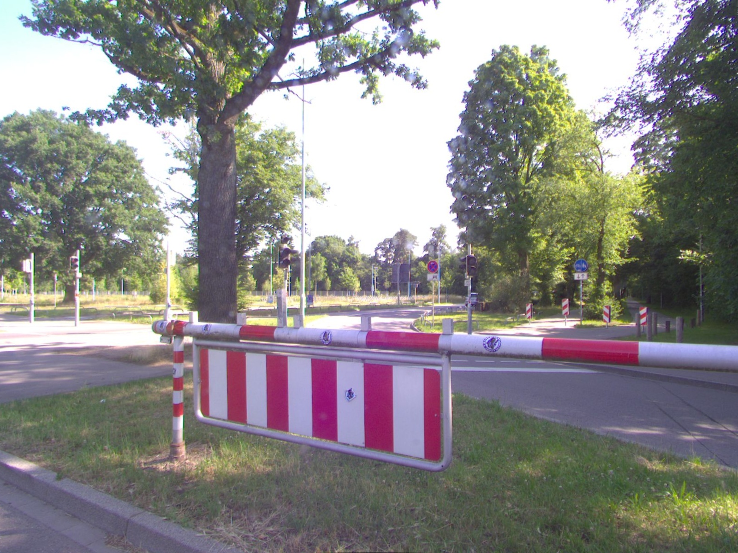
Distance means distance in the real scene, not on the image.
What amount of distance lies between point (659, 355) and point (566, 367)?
3.46 meters

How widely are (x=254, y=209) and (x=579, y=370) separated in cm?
2337

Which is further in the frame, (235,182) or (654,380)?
(235,182)

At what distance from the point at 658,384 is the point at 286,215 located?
24376 millimetres

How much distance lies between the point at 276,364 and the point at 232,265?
3.14 metres

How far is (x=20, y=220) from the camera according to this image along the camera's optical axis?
41309mm

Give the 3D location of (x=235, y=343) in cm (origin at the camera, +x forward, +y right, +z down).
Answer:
(1046, -307, 150)

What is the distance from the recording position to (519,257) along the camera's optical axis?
4043 centimetres

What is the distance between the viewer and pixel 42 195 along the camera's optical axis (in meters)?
41.9

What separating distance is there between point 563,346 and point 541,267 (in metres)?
32.8

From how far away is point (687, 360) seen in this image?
11.0 metres

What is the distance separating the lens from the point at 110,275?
158 ft

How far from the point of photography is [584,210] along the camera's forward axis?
23884 millimetres

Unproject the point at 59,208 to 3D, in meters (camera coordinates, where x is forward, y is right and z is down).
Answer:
(44.74, -30.30, -6.46)

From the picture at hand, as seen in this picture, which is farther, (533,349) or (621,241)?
(621,241)

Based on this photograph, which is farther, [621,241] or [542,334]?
[621,241]

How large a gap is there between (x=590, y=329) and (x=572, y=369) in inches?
472

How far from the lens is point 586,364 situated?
1080 centimetres

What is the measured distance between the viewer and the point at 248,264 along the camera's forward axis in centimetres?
3023

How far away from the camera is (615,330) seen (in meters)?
20.4

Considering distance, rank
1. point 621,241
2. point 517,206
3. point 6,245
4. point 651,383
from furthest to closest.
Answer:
point 6,245 → point 517,206 → point 621,241 → point 651,383

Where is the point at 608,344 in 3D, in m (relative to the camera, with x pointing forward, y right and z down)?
(15.02, 8.01, 2.19)

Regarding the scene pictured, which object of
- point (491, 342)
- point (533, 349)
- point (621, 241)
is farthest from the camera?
point (621, 241)
